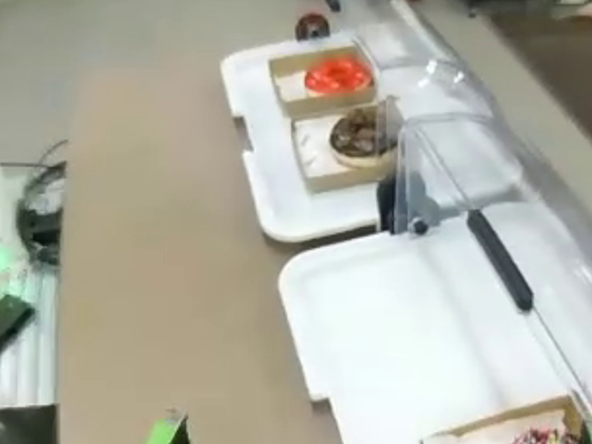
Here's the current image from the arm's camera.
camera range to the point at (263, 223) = 78.1 cm
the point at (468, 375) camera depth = 61.2 cm
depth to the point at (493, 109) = 66.7 cm
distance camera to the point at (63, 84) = 309.9 cm
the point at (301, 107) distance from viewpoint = 95.2 cm
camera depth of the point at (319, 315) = 69.0 cm
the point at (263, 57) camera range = 107.9 cm
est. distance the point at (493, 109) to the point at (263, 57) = 50.1 cm
